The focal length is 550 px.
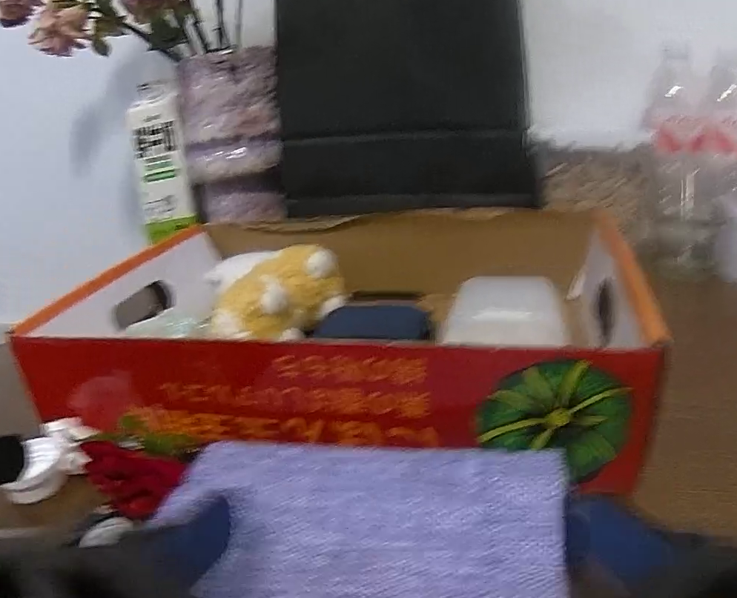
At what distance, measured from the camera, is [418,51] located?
1.619 feet

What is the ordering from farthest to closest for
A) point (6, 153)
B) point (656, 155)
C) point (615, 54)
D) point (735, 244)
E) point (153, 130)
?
point (6, 153) → point (153, 130) → point (615, 54) → point (656, 155) → point (735, 244)

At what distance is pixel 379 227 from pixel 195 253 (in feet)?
0.509

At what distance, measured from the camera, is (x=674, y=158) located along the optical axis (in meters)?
0.459

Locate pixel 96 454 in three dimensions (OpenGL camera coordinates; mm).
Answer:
(-111, -59, -197)

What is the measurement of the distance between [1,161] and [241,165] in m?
0.689

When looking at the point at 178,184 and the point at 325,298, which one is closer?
the point at 325,298

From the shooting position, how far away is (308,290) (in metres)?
0.367

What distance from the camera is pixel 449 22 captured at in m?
0.470

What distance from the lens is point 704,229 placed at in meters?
0.435

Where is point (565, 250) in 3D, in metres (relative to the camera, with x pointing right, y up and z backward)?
(0.145, 0.039, -0.393)

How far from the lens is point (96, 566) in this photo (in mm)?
72

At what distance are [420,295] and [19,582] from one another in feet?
1.272

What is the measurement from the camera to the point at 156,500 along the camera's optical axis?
0.196 metres

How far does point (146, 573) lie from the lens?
0.071 m

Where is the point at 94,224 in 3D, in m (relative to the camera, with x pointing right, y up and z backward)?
(-0.471, 0.139, -0.864)

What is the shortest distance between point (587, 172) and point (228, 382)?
0.394 m

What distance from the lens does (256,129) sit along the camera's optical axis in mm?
586

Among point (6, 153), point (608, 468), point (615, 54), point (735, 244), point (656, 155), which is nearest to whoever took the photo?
point (608, 468)

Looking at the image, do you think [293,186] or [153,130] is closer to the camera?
[293,186]

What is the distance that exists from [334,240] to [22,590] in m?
0.390

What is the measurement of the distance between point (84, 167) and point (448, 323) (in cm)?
78.6

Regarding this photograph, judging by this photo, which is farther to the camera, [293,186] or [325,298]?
[293,186]
